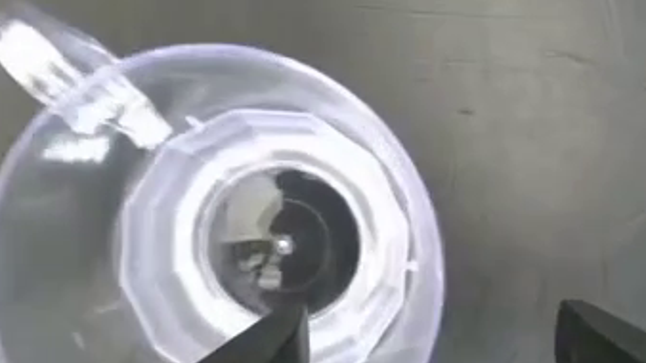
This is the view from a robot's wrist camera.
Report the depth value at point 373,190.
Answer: 172 mm
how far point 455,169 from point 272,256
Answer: 57 mm
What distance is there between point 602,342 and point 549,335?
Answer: 94 mm
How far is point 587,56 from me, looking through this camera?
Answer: 171 mm
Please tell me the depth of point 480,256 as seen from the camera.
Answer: 174 mm
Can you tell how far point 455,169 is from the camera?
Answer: 175 mm
